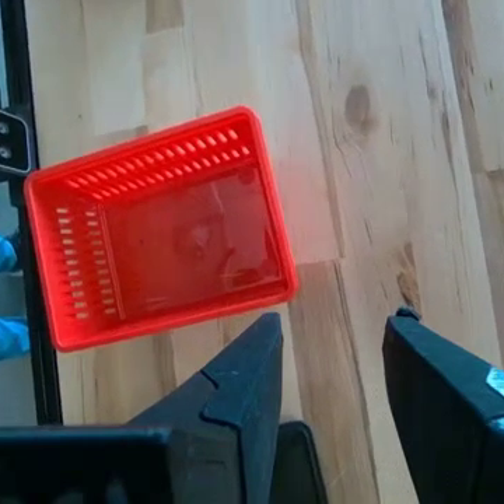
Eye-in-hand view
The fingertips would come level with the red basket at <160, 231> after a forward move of 217 mm.
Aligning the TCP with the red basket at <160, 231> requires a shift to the left.
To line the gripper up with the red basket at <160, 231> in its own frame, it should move 107 mm to the left and 45 mm down.
